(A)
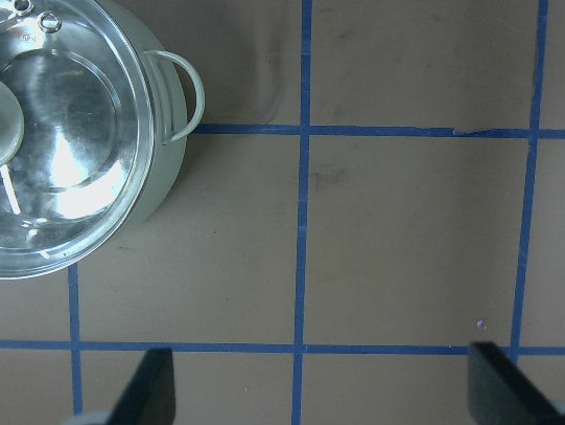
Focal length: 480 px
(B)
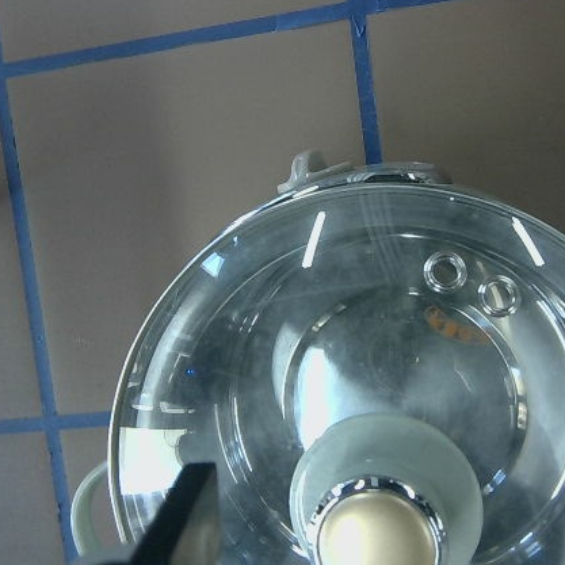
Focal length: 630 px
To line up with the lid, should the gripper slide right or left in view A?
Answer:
left
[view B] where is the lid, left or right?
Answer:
right
